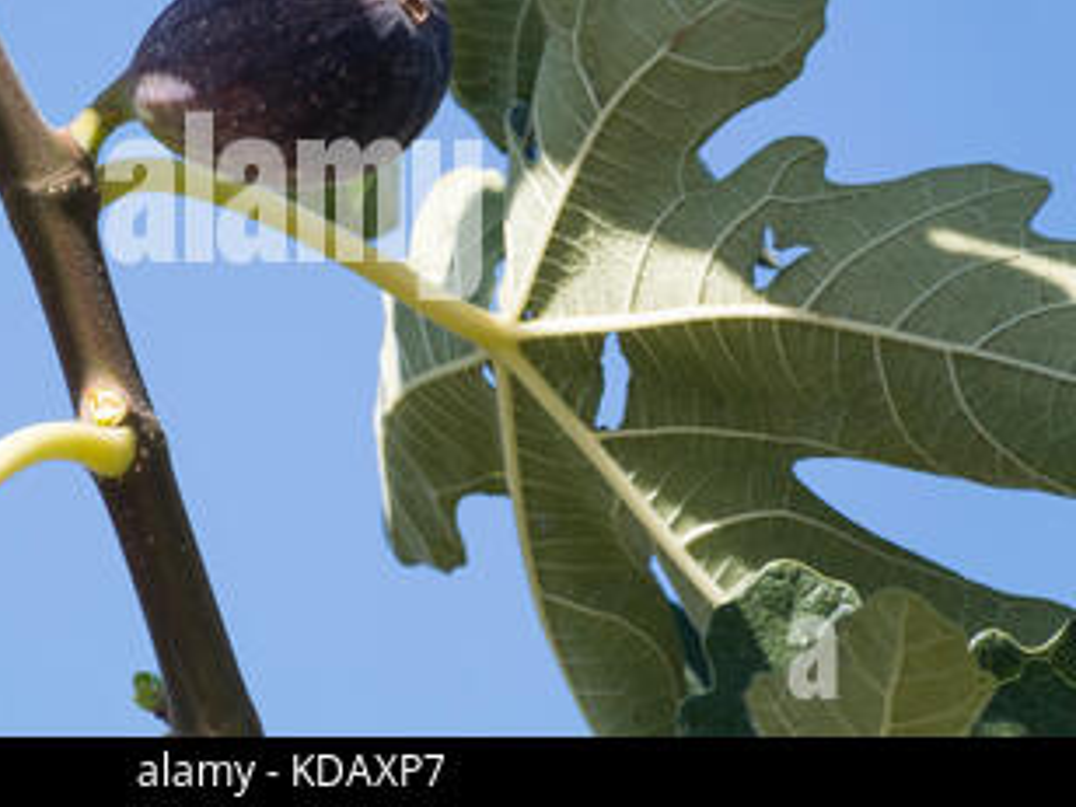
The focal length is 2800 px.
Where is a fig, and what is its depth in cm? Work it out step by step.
Position in the image: (298, 57)
Edge pixels: (127, 96), (448, 22)
Apparent size = sqrt((448 - 127)**2 + (96 - 22)**2) = 329 px
Real size ~ 5.0 cm
Distance from the camera = focal length * real size / apparent size = 2800 * 5.0 / 329 = 42.6 cm
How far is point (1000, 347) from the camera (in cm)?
44.8
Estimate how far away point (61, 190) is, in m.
0.413
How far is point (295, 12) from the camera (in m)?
0.423
